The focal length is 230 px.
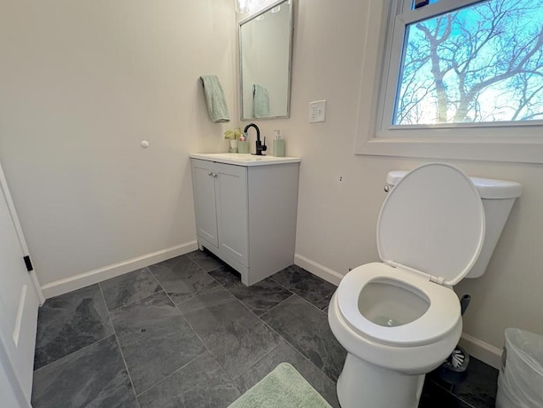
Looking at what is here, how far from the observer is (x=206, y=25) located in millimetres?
1721

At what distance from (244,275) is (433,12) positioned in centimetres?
169

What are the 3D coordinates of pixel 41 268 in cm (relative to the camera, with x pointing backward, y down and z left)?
(-141, 38, 136)

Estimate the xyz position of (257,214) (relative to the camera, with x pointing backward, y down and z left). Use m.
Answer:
(-1.49, 0.07, 0.09)

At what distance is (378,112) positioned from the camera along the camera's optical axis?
1.23 metres

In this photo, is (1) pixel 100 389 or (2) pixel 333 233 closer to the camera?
(1) pixel 100 389

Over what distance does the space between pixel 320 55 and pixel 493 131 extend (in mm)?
965

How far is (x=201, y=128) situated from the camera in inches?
73.5

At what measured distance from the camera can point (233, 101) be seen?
6.52ft

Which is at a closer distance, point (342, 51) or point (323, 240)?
point (342, 51)

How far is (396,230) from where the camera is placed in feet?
3.35

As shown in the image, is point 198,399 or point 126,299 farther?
point 126,299

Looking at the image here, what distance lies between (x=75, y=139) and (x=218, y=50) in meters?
1.17

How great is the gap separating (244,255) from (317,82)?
3.85ft

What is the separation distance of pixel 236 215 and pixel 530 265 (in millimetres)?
1394

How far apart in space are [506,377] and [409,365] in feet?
1.59

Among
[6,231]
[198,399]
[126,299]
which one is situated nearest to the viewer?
[198,399]

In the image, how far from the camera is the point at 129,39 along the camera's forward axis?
4.74ft

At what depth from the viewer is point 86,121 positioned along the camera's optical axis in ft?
4.56

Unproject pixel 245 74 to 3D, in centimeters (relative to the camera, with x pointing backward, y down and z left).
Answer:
(-188, -104, 20)

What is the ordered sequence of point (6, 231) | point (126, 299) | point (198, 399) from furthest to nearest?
1. point (126, 299)
2. point (6, 231)
3. point (198, 399)

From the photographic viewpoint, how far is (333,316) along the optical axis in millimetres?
788

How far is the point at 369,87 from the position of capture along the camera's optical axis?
1.21m
